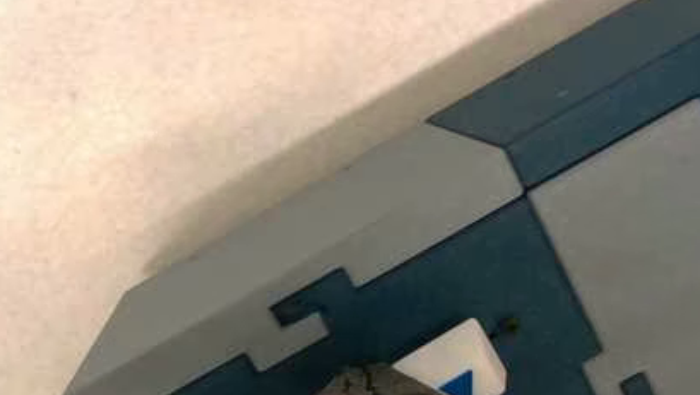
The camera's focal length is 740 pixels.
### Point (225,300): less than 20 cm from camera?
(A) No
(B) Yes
(B)

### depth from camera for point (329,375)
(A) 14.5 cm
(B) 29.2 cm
(A)

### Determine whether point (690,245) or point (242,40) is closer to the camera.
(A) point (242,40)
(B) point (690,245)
(B)

